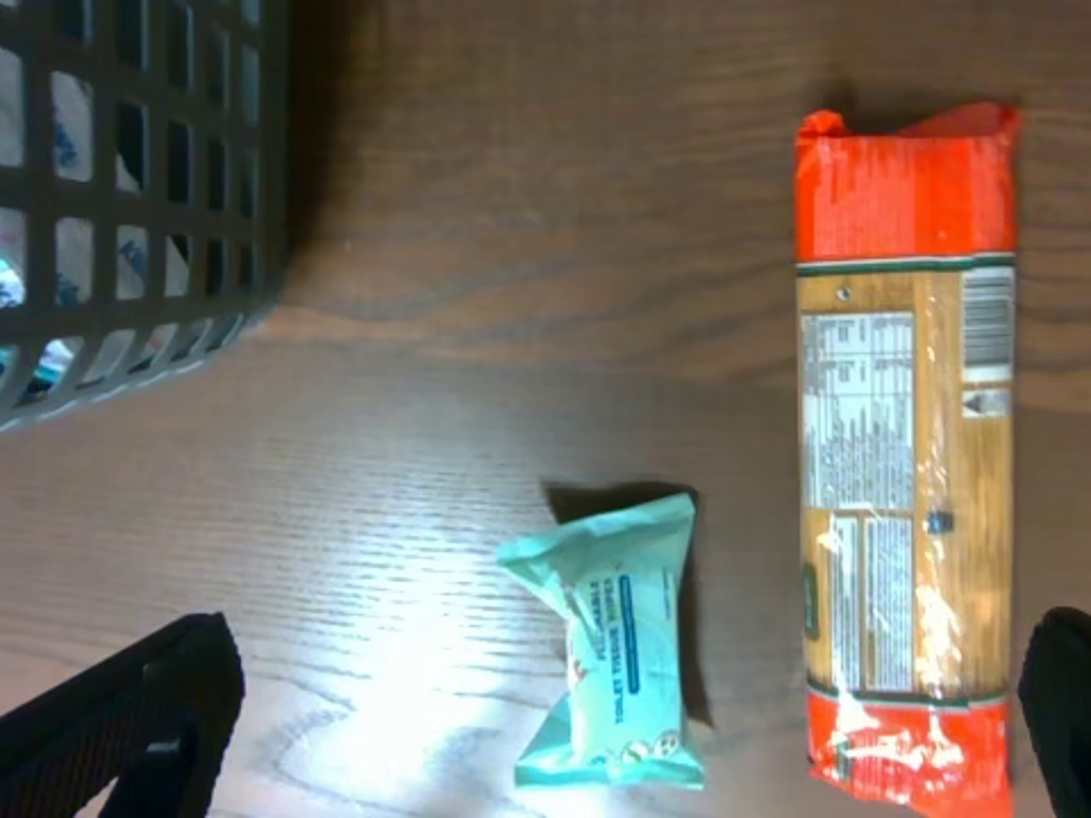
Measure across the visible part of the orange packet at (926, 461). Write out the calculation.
Real span ≈ 8.3 cm
Edges: (801, 461), (1012, 461)
Apparent span = 1012 - 801 = 211 px
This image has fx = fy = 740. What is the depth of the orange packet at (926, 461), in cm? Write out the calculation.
Distance = focal length * real span / apparent span = 740 * 8.3 / 211 = 29.1 cm
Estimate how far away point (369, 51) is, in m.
0.32
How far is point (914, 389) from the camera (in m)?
0.29
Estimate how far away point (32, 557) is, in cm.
36.7
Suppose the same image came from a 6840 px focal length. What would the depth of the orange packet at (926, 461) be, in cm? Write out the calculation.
Distance = focal length * real span / apparent span = 6840 * 8.3 / 211 = 269.1 cm
